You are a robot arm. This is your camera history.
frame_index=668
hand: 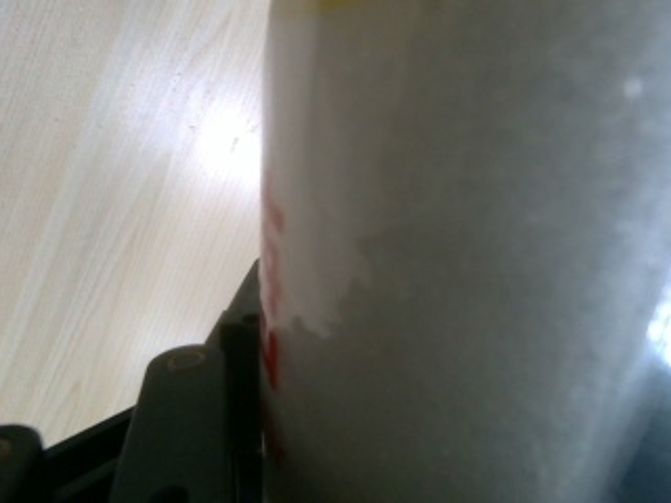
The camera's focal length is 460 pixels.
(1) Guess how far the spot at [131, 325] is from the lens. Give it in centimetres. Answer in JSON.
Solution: {"value_cm": 31.3}
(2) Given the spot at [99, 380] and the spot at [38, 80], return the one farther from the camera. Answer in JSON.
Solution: {"value": "spot at [99, 380]"}
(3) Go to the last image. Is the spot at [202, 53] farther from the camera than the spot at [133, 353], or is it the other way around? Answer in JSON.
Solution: {"value": "spot at [133, 353]"}
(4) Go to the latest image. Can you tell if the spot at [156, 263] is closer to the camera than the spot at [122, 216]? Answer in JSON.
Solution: {"value": false}
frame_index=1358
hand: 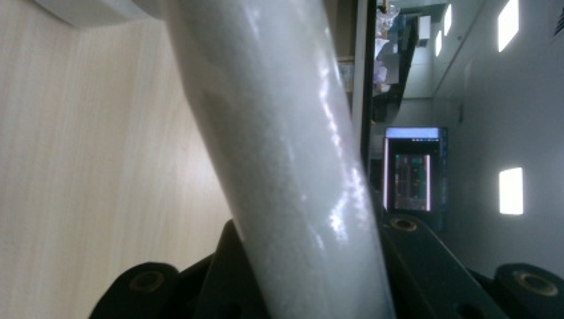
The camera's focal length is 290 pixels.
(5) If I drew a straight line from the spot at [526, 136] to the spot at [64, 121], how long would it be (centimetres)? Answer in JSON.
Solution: {"value_cm": 367.2}
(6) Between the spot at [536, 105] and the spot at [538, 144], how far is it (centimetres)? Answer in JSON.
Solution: {"value_cm": 37.0}
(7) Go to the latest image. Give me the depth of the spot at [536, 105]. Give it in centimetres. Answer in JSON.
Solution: {"value_cm": 272.6}
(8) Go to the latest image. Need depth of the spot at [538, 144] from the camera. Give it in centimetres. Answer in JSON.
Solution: {"value_cm": 269.3}
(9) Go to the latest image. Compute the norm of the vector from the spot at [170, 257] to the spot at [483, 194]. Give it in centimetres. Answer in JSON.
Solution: {"value_cm": 382.7}
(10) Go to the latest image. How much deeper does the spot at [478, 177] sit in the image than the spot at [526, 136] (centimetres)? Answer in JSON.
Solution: {"value_cm": 49.0}
